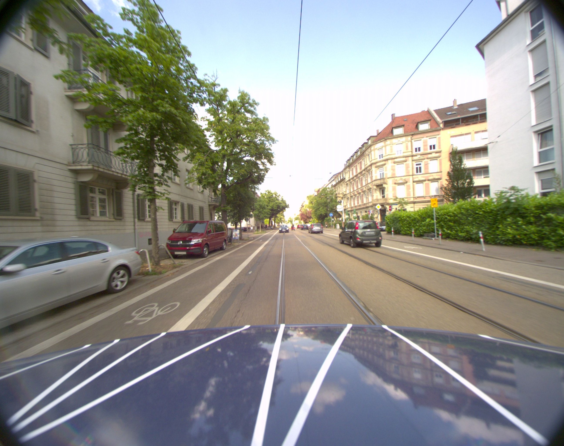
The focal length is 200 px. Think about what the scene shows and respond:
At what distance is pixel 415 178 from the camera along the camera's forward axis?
32700 millimetres

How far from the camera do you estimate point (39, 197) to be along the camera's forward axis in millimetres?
7645

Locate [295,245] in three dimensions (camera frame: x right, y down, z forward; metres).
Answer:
(0.95, 1.55, 15.19)

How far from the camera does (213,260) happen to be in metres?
10.3

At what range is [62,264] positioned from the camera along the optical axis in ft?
12.7

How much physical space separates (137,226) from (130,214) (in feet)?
3.00

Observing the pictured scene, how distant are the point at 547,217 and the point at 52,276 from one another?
52.1 feet

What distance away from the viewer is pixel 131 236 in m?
12.1

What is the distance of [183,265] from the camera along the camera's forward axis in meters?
8.82

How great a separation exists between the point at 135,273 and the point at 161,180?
13.3 ft

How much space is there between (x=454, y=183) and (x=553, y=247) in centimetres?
2356

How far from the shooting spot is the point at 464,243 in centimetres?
1200

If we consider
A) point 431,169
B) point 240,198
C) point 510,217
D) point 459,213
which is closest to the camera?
point 510,217

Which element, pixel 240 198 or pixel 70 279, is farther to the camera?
pixel 240 198

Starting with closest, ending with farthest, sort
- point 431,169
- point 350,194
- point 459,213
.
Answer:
point 459,213
point 431,169
point 350,194

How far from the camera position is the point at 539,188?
13.0m

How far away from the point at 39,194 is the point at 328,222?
166ft

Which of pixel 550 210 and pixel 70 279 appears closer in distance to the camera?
pixel 70 279

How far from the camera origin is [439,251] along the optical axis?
34.5 ft

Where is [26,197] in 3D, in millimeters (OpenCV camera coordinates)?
(-9397, -1010, 7264)

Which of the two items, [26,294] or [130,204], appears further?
[130,204]

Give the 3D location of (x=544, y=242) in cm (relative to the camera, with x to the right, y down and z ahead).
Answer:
(1092, 71, 829)

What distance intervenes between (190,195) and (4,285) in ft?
57.8
